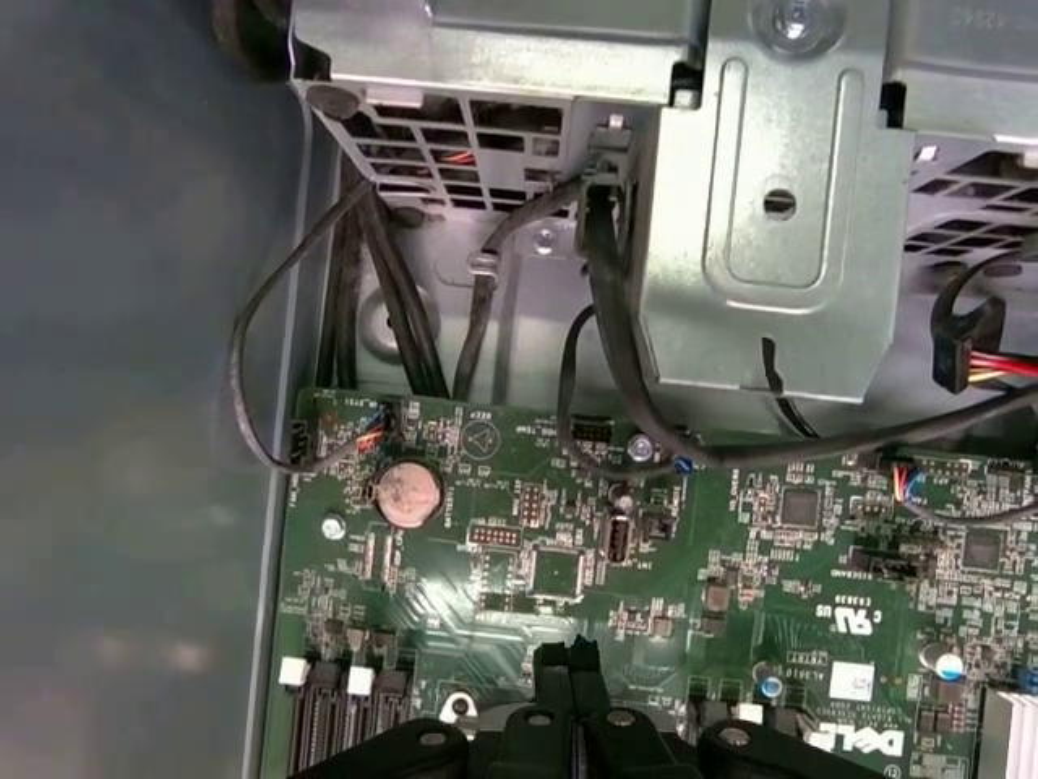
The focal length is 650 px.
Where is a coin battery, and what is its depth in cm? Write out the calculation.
Pixel: (407, 489)
Edge pixels: (384, 470), (431, 517)
Apparent span = √((431 - 384)² + (517 - 470)²) = 66 px
True span ≈ 2.1 cm
Distance = focal length × true span / apparent span = 650 × 2.1 / 66 = 20.7 cm
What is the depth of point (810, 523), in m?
0.201
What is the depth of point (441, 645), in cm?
20.5
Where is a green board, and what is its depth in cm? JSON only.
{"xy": [681, 568], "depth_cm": 20.3}
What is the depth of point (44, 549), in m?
0.108
